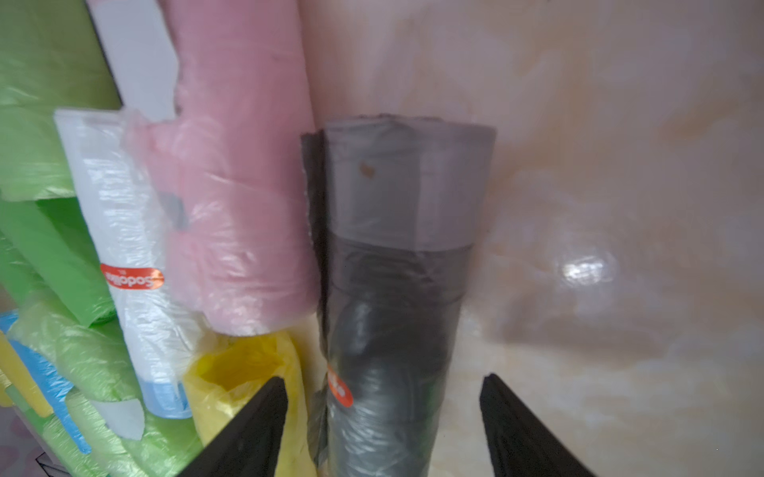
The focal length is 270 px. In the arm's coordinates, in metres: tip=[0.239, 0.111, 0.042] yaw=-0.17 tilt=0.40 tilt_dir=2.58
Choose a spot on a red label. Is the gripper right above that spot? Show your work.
Red label: pixel (338, 388)
Spot straight below the gripper: (380, 392)
Error right in the image ≈ -0.013 m
Error up in the image ≈ 0.003 m
Image right, in the arm's axes = (cos(yaw), sin(yaw)) = (cos(-0.17), sin(-0.17)) = (0.986, -0.169)
Image up, in the arm's axes = (-sin(yaw), cos(yaw)) = (0.169, 0.986)
Move = error right · image right + error up · image up = -0.013 · (0.986, -0.169) + 0.003 · (0.169, 0.986) = (-0.012, 0.005) m
Target = tip + move = (0.239, 0.111) + (-0.012, 0.005) = (0.227, 0.116) m
Distance to move = √((-0.012)² + 0.005²) = 0.013 m
Lined up (within 0.02 m)? 0.013 < 0.02, so yes
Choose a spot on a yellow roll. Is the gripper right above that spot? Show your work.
Yellow roll: pixel (229, 375)
Spot straight below the gripper: (380, 392)
Error right in the image ≈ -0.074 m
Error up in the image ≈ -0.017 m (measured parallel to the ground, though from here the point appears above the landing spot)
Image right, in the arm's axes = (cos(yaw), sin(yaw)) = (cos(-0.17), sin(-0.17)) = (0.986, -0.169)
Image up, in the arm's axes = (-sin(yaw), cos(yaw)) = (0.169, 0.986)
Move = error right · image right + error up · image up = -0.074 · (0.986, -0.169) + (-0.017) · (0.169, 0.986) = (-0.076, -0.004) m
Target = tip + move = (0.239, 0.111) + (-0.076, -0.004) = (0.163, 0.107) m
Distance to move = √((-0.076)² + (-0.004)²) = 0.076 m
Lined up (within 0.02 m)? 0.076 ≥ 0.02, so no
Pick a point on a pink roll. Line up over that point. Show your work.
Pink roll: pixel (221, 158)
Spot straight below the gripper: (380, 392)
Error right in the image ≈ -0.036 m
Error up in the image ≈ 0.075 m
Image right, in the arm's axes = (cos(yaw), sin(yaw)) = (cos(-0.17), sin(-0.17)) = (0.986, -0.169)
Image up, in the arm's axes = (-sin(yaw), cos(yaw)) = (0.169, 0.986)
Move = error right · image right + error up · image up = -0.036 · (0.986, -0.169) + 0.075 · (0.169, 0.986) = (-0.023, 0.080) m
Target = tip + move = (0.239, 0.111) + (-0.023, 0.080) = (0.216, 0.191) m
Distance to move = √((-0.023)² + 0.080²) = 0.083 m
Lined up already (within 0.02 m)? 0.083 ≥ 0.02, so no
